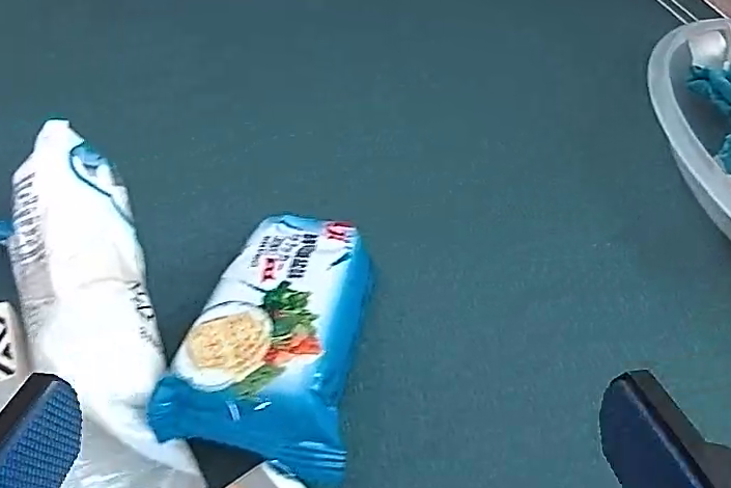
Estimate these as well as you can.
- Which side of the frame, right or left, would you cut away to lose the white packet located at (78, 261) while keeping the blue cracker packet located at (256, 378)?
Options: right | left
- left
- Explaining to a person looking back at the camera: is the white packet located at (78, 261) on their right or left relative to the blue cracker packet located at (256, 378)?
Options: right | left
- right
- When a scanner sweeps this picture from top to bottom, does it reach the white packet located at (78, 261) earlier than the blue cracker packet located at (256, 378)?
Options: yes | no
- yes
